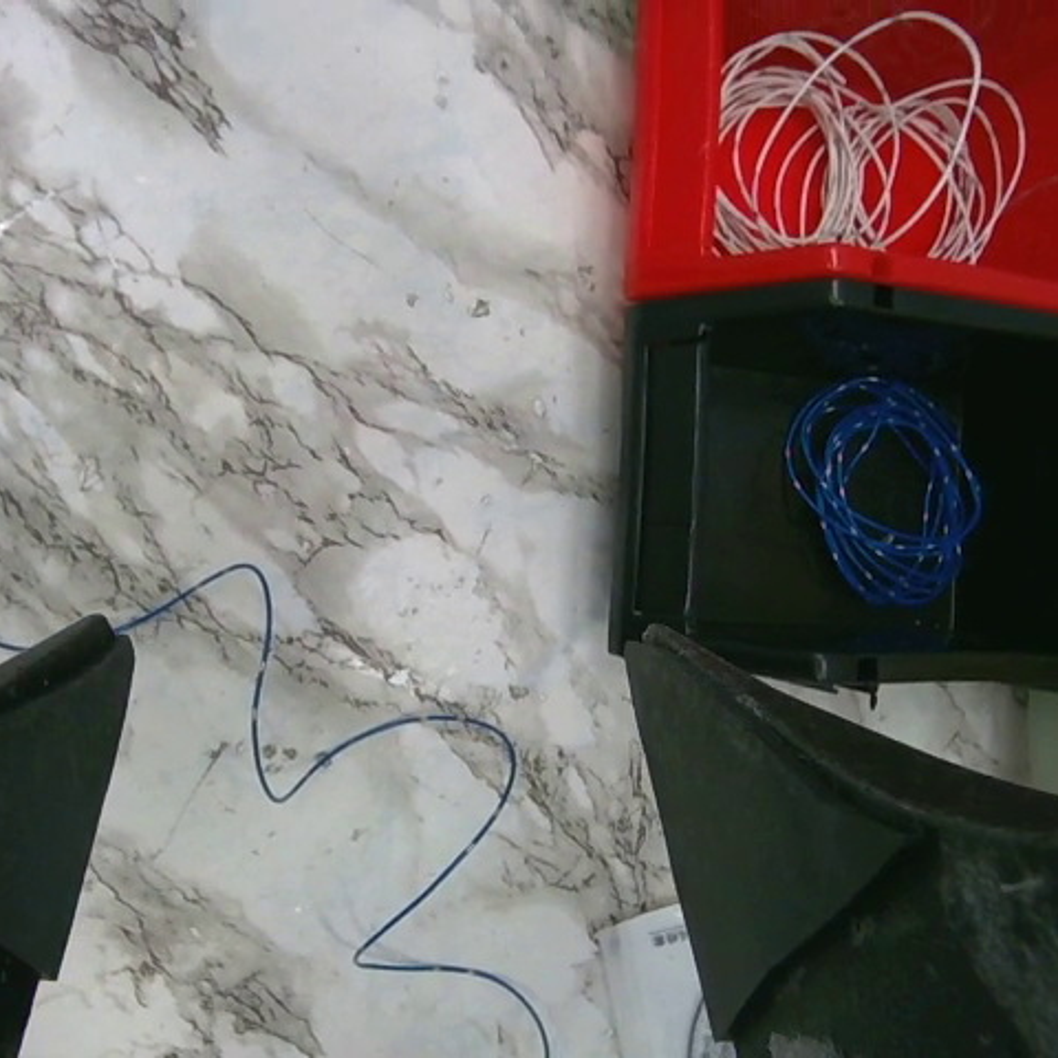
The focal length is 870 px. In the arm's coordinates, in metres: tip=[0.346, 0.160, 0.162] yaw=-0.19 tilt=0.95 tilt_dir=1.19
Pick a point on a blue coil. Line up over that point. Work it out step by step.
Blue coil: pixel (893, 567)
Going straight down, the gripper lands at: (279, 619)
Error right in the image ~ 0.237 m
Error up in the image ~ 0.016 m
Image right, in the arm's axes = (cos(yaw), sin(yaw)) = (cos(-0.19), sin(-0.19)) = (0.982, -0.189)
Image up, in the arm's axes = (-sin(yaw), cos(yaw)) = (0.189, 0.982)
Move = error right * image right + error up * image up = 0.237 * (0.982, -0.189) + 0.016 * (0.189, 0.982) = (0.236, -0.029) m
Target = tip + move = (0.346, 0.160) + (0.236, -0.029) = (0.582, 0.131) m
Length of the move = sqrt(0.236**2 + (-0.029)**2) = 0.238 m
Lined up to begin with (within 0.02 m)? 0.238 >= 0.02, so no
